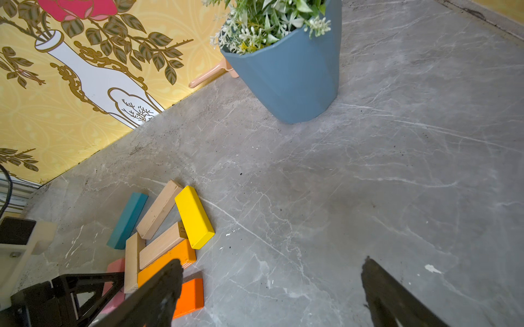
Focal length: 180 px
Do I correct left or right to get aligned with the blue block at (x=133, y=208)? left
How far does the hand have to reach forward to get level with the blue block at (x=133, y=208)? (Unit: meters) 0.198 meters
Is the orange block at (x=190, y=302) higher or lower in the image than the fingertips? lower
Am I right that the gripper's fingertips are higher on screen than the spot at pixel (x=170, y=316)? yes
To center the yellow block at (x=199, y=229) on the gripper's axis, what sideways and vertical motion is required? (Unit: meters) left by 0.094 meters / down by 0.098 meters
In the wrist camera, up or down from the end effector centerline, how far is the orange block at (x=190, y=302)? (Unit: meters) down by 0.139 meters
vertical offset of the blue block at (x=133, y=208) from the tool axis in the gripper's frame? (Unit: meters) down by 0.124 meters
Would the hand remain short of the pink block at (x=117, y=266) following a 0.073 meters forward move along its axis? yes
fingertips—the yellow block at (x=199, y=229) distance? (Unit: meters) 0.184 meters
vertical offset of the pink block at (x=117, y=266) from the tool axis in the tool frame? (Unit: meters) down by 0.172 meters
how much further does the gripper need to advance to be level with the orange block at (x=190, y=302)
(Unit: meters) 0.060 meters
